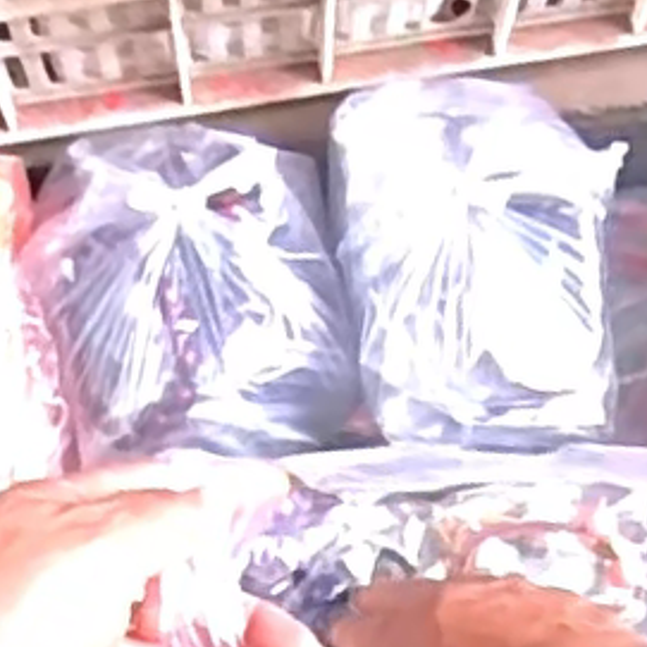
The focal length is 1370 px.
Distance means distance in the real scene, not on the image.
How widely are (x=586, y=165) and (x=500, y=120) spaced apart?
0.050m

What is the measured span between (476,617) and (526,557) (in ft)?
0.442

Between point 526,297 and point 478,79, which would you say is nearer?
point 526,297

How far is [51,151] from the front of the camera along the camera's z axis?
64.6cm

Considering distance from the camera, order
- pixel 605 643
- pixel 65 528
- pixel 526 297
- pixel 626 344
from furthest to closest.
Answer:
pixel 626 344 > pixel 526 297 > pixel 605 643 > pixel 65 528

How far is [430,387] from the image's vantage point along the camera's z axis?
0.567 metres

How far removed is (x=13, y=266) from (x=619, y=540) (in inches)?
11.05

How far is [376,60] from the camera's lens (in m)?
0.653

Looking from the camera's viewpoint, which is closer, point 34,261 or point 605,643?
point 605,643

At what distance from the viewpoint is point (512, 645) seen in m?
0.396

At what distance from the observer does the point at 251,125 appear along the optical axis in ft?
2.141

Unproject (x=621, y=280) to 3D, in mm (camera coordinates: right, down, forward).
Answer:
(139, -20, 652)

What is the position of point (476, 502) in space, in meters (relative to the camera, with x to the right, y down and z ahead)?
(0.061, 0.072, 0.551)

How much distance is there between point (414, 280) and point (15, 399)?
17.5cm

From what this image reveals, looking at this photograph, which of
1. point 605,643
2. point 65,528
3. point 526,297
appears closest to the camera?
point 65,528

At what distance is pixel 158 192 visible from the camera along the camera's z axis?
1.912 feet

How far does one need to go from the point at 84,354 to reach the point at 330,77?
0.178m

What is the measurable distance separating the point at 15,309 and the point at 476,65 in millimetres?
248

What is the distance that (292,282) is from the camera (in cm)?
58.8

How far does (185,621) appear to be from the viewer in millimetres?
361

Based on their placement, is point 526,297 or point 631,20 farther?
point 631,20

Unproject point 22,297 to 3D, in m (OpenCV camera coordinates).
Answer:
(-0.131, -0.012, 0.591)

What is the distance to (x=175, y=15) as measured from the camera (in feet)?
1.918
